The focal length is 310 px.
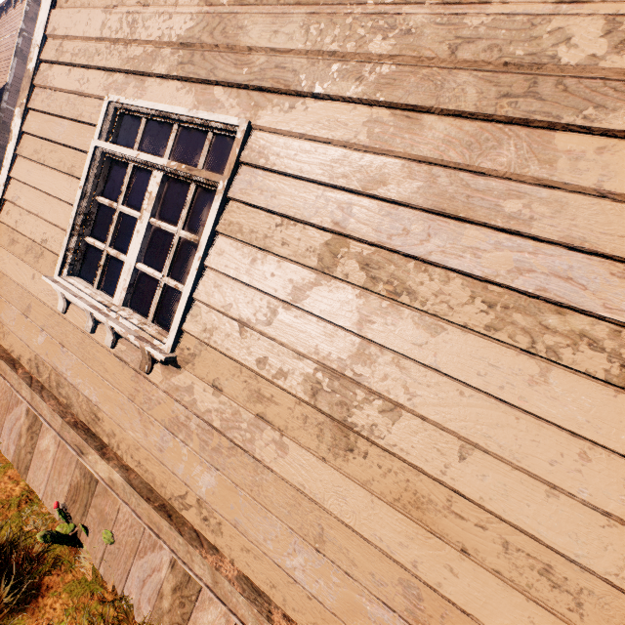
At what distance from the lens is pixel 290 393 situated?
1634mm

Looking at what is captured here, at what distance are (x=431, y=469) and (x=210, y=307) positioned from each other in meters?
1.44

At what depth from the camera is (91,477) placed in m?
2.45

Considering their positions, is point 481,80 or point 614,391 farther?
point 481,80

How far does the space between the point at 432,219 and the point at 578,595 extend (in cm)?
153

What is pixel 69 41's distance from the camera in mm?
2645

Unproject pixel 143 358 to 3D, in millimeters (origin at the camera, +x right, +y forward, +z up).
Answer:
(-1114, 2055, -305)

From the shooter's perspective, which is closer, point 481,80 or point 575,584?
point 575,584

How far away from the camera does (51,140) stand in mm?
2668

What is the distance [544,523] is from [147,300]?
16.3 ft

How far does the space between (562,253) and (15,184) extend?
422cm

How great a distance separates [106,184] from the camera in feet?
8.20

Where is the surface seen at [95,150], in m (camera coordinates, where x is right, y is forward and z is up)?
(-1.65, 2.37, 1.23)

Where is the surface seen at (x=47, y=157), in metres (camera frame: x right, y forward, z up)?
(-2.28, 2.69, 1.33)

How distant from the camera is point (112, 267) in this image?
3.52 metres

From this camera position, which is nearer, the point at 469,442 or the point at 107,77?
the point at 469,442

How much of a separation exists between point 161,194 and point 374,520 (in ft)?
7.76

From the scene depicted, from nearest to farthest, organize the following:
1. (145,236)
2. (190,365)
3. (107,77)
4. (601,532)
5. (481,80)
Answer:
1. (601,532)
2. (481,80)
3. (190,365)
4. (145,236)
5. (107,77)

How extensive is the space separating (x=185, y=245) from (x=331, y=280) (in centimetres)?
407

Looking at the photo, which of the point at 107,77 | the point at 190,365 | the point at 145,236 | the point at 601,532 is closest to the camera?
the point at 601,532

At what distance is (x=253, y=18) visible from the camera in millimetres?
1834

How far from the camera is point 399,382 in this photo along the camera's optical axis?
1416 mm

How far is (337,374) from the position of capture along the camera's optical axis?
5.07 ft
